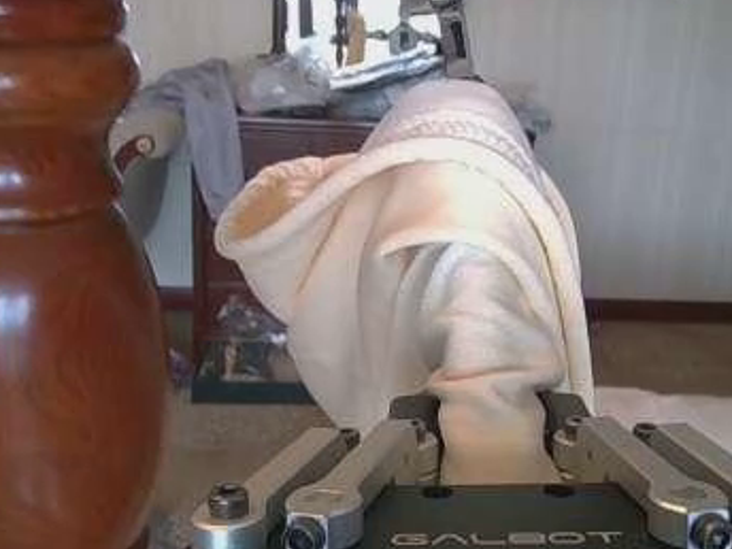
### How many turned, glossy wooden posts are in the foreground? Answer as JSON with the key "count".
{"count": 1}

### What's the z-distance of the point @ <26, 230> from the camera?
0.27 m

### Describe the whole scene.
A robot gripper marked GALBOT is holding a bunched-up cream cloth in a room with pale walls. A turned, polished reddish-brown wooden post stands close to the camera on the left. Behind the cloth is a dark reddish piece of furniture with a grey cloth and other items on top.

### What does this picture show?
It shows a robot gripper holding up a cream-coloured cloth in a room, with a polished wooden post on the left and a dark piece of furniture behind.

